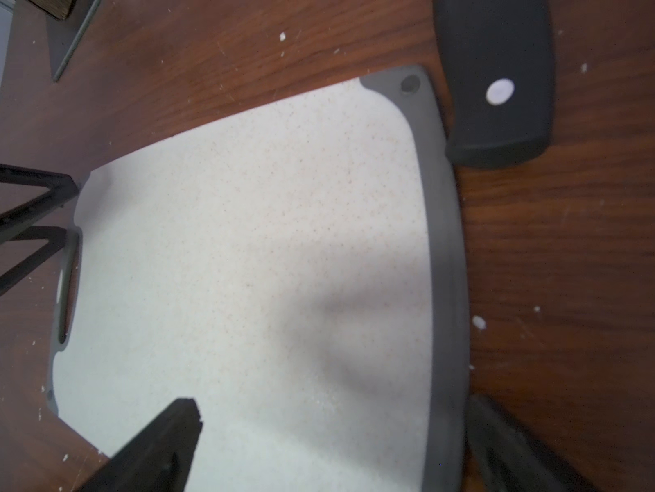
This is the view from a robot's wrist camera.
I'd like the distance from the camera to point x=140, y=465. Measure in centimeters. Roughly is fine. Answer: 7
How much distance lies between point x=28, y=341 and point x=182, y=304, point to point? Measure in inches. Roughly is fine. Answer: 11
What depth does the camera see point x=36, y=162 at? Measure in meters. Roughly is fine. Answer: 0.36
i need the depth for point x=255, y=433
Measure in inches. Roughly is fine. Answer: 5
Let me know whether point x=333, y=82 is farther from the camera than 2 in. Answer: yep
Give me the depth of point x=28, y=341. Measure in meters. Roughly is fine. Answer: 0.30
